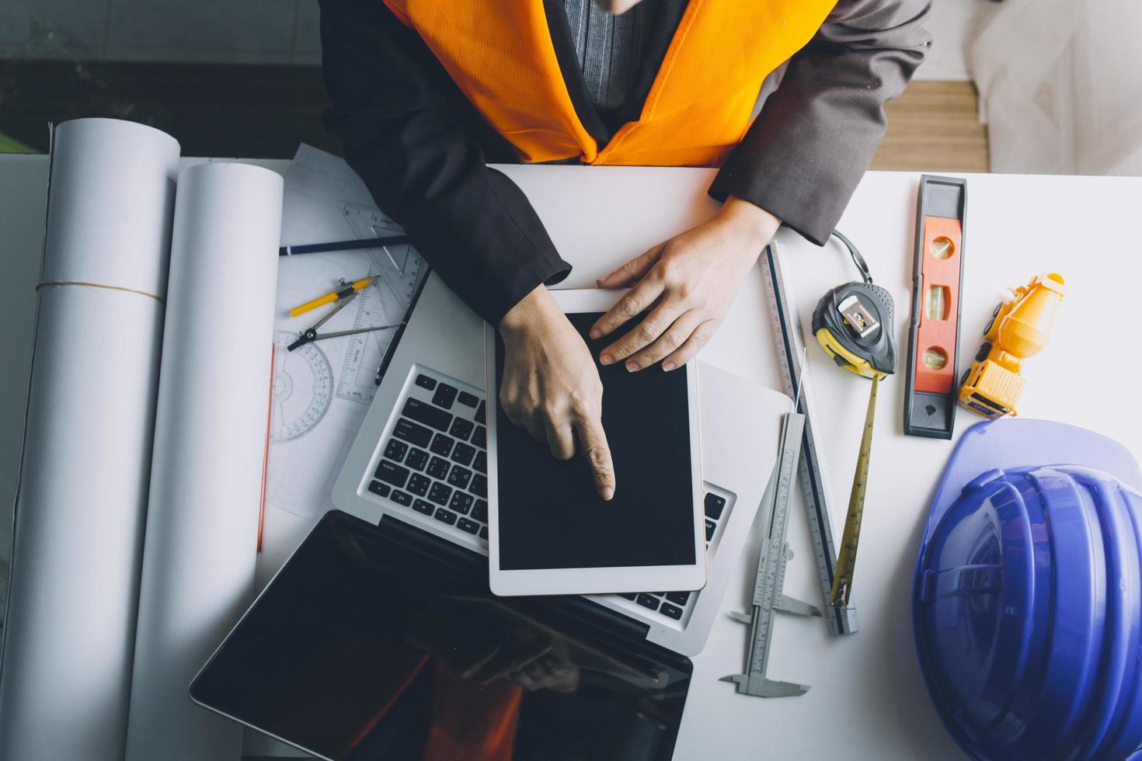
**Question:** Compute the depth of the yellow tape measure seen at (867, 357) in camera coordinates. Use m. Roughly is fine. Number only.
**Answer:** 0.65

**Question:** What distance is the laptop keyboard seen at (458, 474) from the camera at? Use m. Roughly is fine. Number only.
**Answer:** 0.64

**Question:** From the camera, how far is the silver laptop seen at (452, 466)? Use m. Roughly is fine. Number only.
**Answer:** 0.64

